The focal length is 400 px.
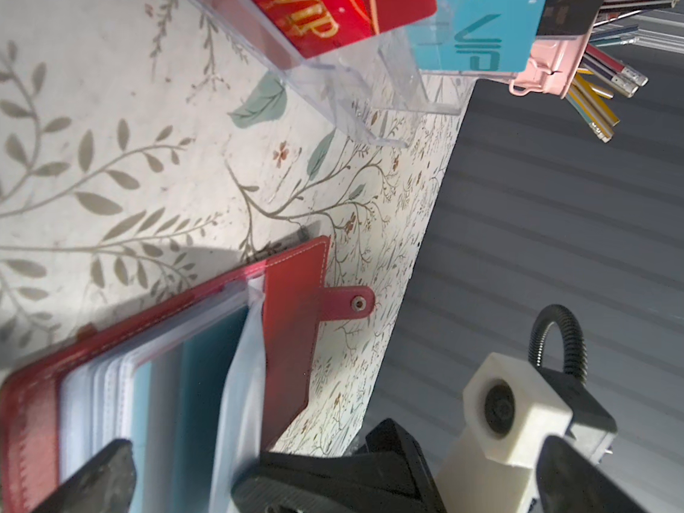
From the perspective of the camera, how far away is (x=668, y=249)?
627mm

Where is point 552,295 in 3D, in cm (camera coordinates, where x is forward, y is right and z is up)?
(67.4, 34.2, -5.8)

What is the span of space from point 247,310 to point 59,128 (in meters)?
0.092

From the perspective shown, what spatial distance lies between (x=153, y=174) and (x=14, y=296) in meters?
0.041

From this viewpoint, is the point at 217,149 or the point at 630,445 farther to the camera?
the point at 630,445

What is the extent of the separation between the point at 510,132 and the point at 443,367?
1.300ft

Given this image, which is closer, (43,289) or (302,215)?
(43,289)

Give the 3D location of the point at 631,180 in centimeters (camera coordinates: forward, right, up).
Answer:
(63.9, 45.3, 11.3)

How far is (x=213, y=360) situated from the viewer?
0.144 metres

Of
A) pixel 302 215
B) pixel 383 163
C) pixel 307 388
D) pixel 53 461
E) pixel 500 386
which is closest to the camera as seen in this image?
pixel 53 461

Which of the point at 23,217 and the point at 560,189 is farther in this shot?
the point at 560,189

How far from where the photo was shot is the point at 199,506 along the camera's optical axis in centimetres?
16.5

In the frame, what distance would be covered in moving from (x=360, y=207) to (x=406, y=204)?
0.545 feet

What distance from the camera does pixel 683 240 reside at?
62.1 centimetres

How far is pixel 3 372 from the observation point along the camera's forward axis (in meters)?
0.088

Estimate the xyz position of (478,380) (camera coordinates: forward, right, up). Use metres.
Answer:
(0.184, 0.060, -0.050)

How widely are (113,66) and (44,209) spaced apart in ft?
0.106

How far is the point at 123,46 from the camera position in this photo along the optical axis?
8.6 centimetres

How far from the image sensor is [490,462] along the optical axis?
7.16 inches

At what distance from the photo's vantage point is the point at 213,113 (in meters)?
0.119

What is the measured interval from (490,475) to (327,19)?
0.586 ft

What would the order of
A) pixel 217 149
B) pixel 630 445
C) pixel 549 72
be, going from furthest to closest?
pixel 630 445
pixel 549 72
pixel 217 149

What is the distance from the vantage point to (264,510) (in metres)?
0.159
